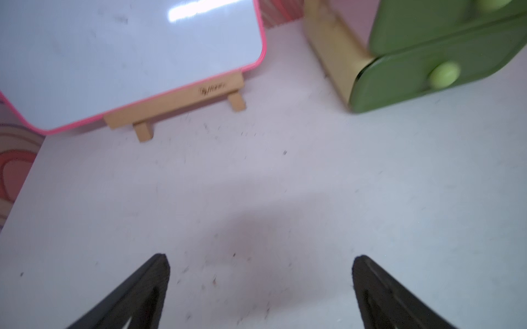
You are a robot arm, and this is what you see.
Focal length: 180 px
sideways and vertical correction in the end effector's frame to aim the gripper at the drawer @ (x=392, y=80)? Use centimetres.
14.9 cm right, 7.1 cm up.
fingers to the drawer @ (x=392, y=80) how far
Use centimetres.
About 23.4 cm.
